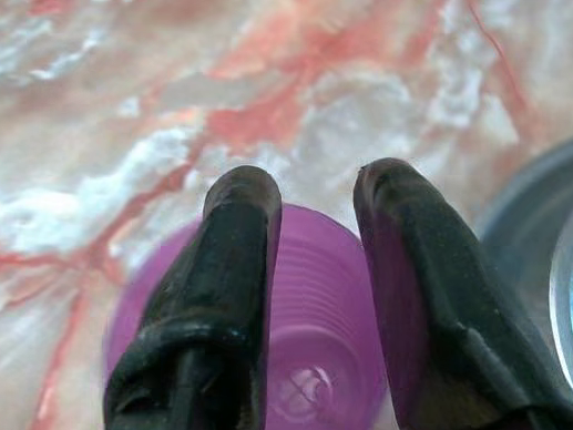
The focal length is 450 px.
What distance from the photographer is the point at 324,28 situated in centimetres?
31.8

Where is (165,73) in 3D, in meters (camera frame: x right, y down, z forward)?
(-0.085, -0.100, 0.322)

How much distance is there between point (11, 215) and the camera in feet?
0.89

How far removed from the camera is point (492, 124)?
0.772 ft

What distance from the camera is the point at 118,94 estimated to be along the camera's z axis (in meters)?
0.32

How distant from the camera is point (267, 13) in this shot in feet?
1.12

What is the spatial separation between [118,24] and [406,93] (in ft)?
0.83

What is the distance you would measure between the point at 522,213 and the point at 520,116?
7.9 centimetres

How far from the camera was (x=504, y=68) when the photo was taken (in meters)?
0.26

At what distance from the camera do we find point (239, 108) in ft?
0.93

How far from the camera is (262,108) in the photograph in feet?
0.92

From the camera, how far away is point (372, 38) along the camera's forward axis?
0.983 feet

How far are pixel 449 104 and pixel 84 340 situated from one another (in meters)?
0.23

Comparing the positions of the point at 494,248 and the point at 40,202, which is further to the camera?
the point at 40,202

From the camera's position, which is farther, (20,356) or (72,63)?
(72,63)

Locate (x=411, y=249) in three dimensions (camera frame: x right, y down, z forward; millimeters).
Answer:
(19, 5, 67)

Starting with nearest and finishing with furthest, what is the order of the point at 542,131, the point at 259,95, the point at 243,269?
1. the point at 243,269
2. the point at 542,131
3. the point at 259,95

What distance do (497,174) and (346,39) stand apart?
14.7cm

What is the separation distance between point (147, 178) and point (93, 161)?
0.147 ft

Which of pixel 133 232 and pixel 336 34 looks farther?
pixel 336 34

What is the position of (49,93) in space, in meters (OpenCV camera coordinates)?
(-0.174, -0.089, 0.336)

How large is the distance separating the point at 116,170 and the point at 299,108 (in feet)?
0.38

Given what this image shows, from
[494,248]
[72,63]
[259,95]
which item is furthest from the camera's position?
[72,63]
